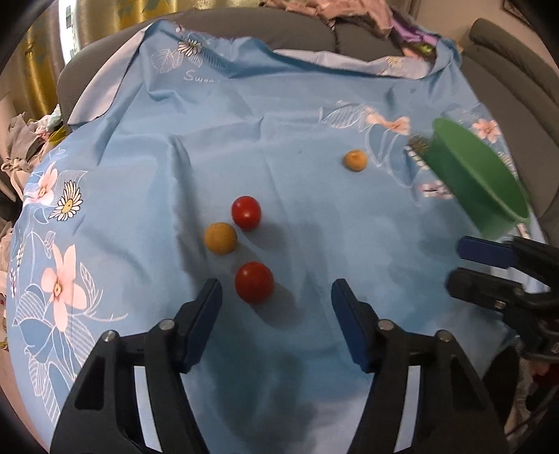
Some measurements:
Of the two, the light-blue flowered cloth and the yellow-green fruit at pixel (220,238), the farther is the light-blue flowered cloth.
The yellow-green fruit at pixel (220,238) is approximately 25 mm in width.
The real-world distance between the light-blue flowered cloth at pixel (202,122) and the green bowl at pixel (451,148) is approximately 292 mm.
